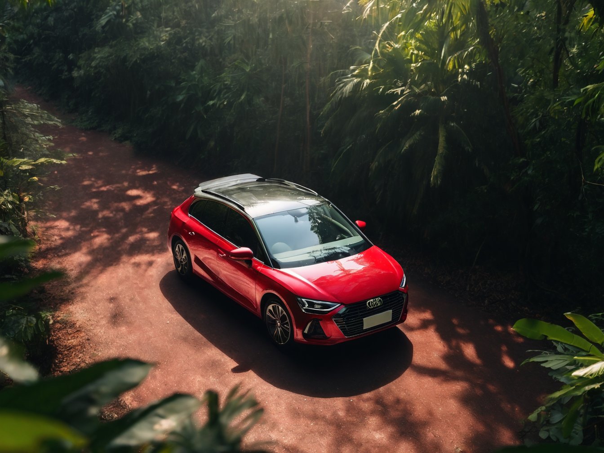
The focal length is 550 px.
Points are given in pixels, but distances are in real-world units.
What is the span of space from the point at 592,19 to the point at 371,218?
5447 mm

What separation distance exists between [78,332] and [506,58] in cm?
754

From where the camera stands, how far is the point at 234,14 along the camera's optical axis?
54.9 feet

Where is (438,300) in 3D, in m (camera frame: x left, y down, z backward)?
(-2.23, 1.21, -9.05)

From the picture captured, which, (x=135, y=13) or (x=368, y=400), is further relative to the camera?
(x=135, y=13)

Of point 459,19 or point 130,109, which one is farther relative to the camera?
point 130,109

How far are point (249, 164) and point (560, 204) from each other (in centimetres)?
926

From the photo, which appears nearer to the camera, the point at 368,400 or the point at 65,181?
the point at 368,400

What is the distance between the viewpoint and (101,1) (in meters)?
21.4

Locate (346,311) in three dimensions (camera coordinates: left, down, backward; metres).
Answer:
(-0.55, 1.05, -6.85)

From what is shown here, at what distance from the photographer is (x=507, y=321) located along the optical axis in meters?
8.41

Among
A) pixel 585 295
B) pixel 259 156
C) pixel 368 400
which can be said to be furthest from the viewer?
pixel 259 156

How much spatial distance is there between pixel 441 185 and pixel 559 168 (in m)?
2.29

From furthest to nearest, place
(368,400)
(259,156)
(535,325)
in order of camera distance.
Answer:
1. (259,156)
2. (368,400)
3. (535,325)

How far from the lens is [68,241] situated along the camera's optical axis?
11359mm

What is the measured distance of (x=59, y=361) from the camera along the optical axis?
706 centimetres

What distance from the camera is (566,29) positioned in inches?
299

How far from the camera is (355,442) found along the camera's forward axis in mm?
5637

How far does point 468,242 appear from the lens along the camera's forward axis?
9.70 metres

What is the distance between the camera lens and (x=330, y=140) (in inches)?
497

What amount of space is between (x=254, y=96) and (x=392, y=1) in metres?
6.17

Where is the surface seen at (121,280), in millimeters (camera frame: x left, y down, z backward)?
(3132, 938, -9570)

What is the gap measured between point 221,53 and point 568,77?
11.6 metres
